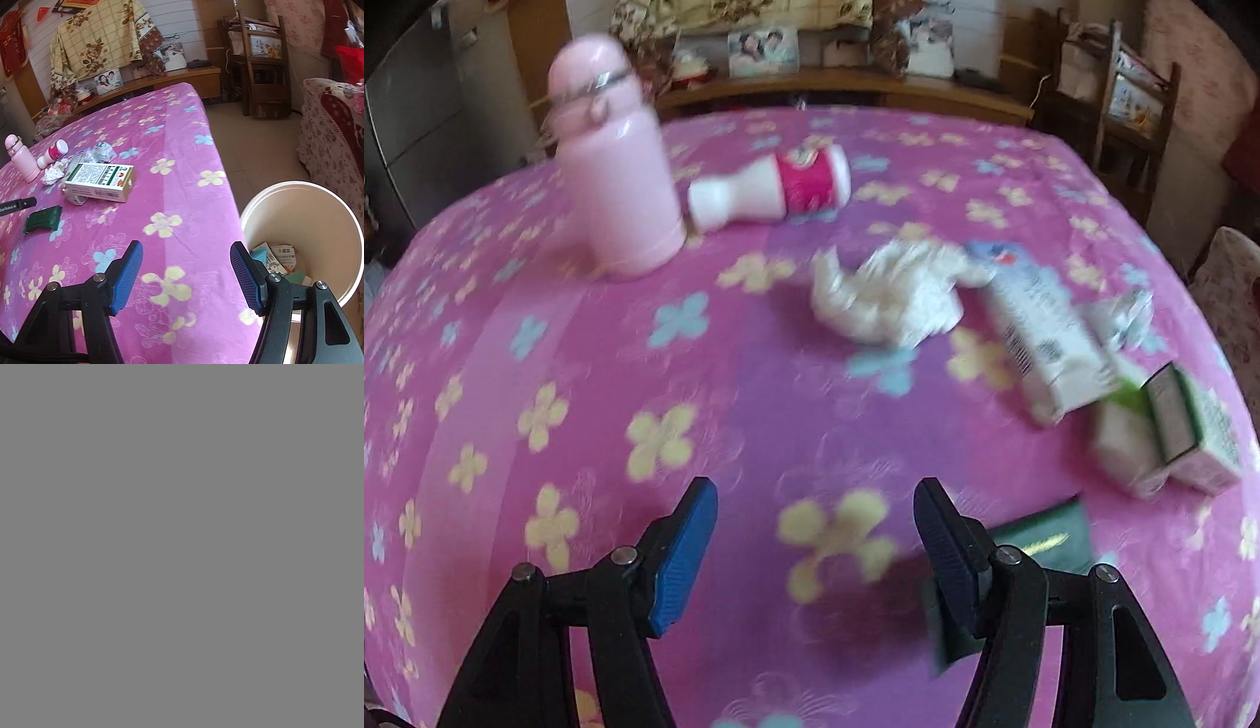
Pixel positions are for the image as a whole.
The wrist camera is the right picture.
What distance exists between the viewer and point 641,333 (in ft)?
0.63

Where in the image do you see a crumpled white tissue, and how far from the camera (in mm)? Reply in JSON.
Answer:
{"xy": [891, 292], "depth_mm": 162}

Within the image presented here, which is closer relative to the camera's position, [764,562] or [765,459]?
[764,562]

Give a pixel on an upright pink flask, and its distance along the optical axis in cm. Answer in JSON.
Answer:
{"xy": [616, 161], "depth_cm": 16.2}

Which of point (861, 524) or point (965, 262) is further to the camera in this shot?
point (965, 262)

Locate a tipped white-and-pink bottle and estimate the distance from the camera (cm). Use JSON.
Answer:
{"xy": [773, 188], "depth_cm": 22.3}

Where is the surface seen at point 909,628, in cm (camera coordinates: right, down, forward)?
(3.6, 9.5, 10.3)

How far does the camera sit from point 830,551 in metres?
0.12

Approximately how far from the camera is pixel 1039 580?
0.06 metres

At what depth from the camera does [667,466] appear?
0.476 ft

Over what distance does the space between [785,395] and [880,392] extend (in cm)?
4.3

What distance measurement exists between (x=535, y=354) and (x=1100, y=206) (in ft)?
1.89

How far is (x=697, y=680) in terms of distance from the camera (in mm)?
91

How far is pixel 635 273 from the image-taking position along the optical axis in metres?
0.22

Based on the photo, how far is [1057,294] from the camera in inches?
7.02

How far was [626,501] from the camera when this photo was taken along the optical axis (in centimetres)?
13.5

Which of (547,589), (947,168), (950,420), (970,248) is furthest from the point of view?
(947,168)

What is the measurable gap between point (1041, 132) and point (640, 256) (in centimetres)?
163.4

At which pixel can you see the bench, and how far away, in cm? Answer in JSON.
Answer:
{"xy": [535, 364], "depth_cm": 18.5}

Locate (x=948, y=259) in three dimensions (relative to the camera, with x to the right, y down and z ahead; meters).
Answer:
(0.072, -0.056, 0.178)

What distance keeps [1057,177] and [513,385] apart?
0.59 metres
